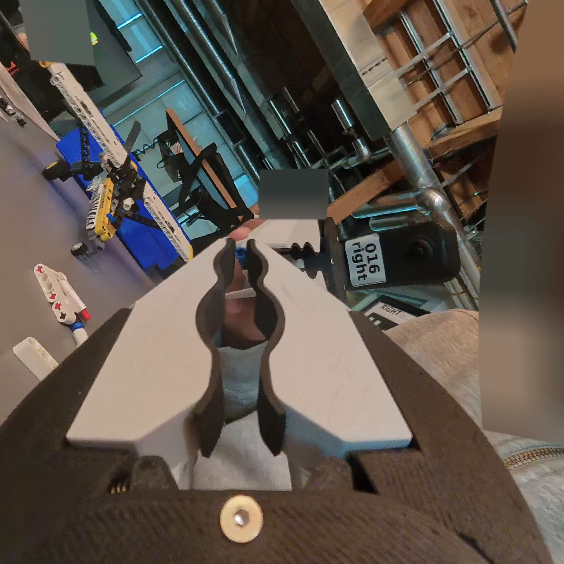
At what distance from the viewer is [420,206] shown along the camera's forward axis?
111.56 inches

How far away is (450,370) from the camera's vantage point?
1.021 feet

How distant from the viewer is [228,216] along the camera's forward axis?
6.676 feet

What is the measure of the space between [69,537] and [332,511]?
0.037 m

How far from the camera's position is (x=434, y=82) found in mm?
3229

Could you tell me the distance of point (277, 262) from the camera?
117 mm

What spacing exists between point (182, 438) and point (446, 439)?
4.9 centimetres

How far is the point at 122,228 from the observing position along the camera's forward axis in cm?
61.3

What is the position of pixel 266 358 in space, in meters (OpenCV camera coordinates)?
(-0.004, 0.018, 0.084)

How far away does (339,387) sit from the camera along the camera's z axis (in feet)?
0.250

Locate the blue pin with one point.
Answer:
[239, 253]

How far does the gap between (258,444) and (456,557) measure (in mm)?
259

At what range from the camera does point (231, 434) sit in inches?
11.53

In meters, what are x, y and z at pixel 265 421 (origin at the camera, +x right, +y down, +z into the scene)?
(-0.004, 0.030, 0.077)

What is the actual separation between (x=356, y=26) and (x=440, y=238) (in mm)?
3072
